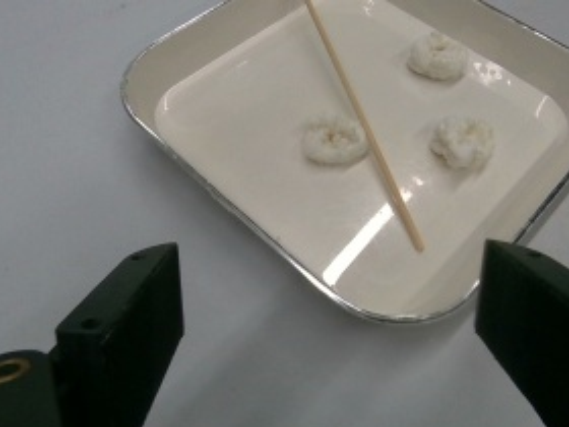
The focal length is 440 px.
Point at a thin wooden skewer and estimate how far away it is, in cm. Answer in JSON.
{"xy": [399, 204], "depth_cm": 16.0}
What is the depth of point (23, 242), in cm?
15.3
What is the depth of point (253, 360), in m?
0.136
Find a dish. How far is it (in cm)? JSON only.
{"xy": [226, 86], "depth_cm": 18.8}
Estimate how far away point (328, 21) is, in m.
0.210
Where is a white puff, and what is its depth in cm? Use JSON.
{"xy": [437, 53], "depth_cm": 18.5}
